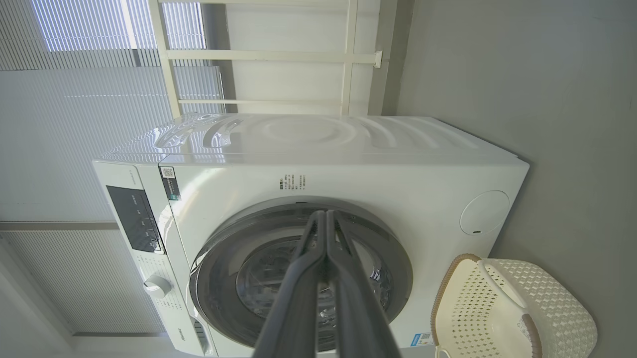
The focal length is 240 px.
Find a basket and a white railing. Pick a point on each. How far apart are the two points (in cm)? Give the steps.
Basket: at (503, 327), depth ≈ 51.7 cm
White railing: at (346, 57), depth ≈ 82.8 cm
Difference in the image plane ≈ 80.1 cm
Depth difference = 82.8 − 51.7 = 31.1 cm
Straight-line distance = √(difference in the image plane² + depth difference²) = √(80.1² + 31.1²) = 85.9 cm
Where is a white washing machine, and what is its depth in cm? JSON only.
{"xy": [217, 183], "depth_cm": 40.2}
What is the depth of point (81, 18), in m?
0.820
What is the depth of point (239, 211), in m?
0.430
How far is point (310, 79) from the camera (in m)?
0.899
